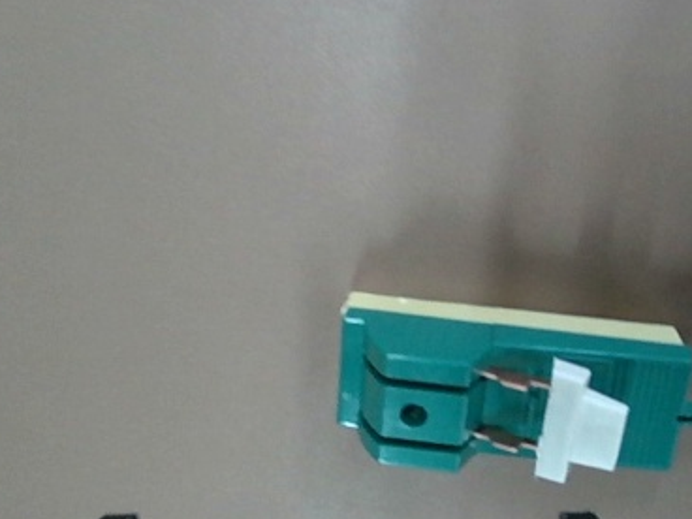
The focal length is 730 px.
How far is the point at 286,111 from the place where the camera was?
9.99 inches

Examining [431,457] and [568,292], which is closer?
[431,457]

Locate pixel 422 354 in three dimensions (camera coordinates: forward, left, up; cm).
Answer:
(22.6, -2.4, -3.0)

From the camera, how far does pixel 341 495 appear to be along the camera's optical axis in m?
0.29

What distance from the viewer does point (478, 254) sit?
0.839 ft

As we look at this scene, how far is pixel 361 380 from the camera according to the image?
0.25 metres

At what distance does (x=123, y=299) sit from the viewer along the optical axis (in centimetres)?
28.7

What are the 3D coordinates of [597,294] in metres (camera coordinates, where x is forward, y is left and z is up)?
(0.252, -0.089, -0.012)

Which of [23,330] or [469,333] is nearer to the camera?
[469,333]

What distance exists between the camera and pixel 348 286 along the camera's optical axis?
0.880 feet

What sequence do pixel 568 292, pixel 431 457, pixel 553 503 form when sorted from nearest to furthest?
pixel 431 457, pixel 568 292, pixel 553 503

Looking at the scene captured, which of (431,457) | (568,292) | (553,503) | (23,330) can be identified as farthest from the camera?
(23,330)

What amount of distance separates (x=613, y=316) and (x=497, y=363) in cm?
5.2

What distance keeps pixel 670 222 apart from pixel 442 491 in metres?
0.14

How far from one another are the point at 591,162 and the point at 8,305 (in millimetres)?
229

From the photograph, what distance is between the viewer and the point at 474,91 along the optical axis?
0.24m

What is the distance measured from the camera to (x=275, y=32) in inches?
9.72

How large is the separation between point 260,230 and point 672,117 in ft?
0.48

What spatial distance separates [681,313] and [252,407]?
165mm

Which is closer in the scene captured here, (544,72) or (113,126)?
(544,72)

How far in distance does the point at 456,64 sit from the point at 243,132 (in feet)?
0.25

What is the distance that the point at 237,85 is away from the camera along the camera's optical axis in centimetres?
25.4

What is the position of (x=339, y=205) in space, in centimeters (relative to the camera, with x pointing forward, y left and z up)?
(26.0, 0.2, 1.9)
